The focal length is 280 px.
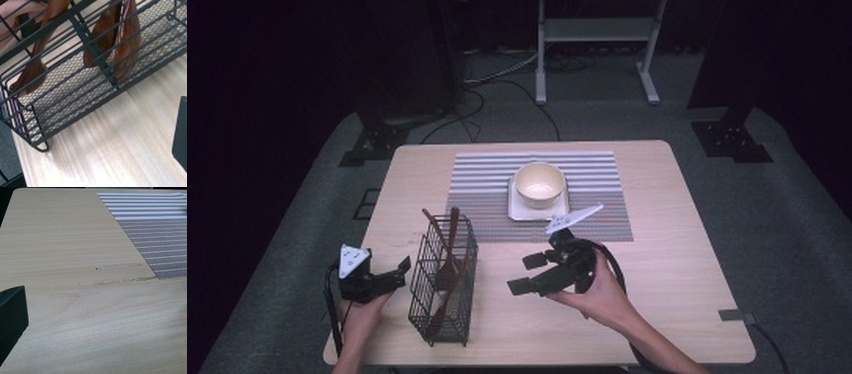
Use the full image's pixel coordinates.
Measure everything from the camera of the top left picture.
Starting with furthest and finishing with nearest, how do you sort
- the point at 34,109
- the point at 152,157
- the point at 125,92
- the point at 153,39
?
the point at 34,109 > the point at 125,92 > the point at 153,39 > the point at 152,157

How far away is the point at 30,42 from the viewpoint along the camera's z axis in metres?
0.178

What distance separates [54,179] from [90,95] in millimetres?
97

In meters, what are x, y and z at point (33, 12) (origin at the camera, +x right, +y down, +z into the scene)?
(-0.075, -0.102, 0.334)

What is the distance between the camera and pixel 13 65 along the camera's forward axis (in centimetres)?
38.5

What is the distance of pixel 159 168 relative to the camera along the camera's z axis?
235 mm

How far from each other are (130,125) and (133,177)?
49 mm

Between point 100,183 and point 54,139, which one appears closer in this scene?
point 100,183

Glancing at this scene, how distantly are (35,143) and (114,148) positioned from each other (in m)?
0.072

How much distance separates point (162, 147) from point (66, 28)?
0.707 ft

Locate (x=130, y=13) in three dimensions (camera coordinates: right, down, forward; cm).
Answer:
(3.0, -6.6, 23.4)

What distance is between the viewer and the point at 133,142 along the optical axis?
256mm

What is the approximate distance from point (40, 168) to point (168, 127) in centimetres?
12.8

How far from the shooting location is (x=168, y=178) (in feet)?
0.750

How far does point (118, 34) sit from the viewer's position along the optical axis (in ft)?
0.766

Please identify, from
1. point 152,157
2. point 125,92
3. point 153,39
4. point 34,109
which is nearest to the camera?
point 152,157

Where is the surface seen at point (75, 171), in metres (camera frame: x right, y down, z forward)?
(-0.018, 0.073, 0.261)

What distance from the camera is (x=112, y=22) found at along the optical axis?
0.246m

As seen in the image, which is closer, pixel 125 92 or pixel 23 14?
pixel 125 92

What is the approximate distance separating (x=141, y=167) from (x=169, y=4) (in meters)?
0.195

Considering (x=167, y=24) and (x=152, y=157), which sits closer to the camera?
(x=152, y=157)

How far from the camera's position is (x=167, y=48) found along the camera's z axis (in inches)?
11.78

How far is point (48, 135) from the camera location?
0.252 m
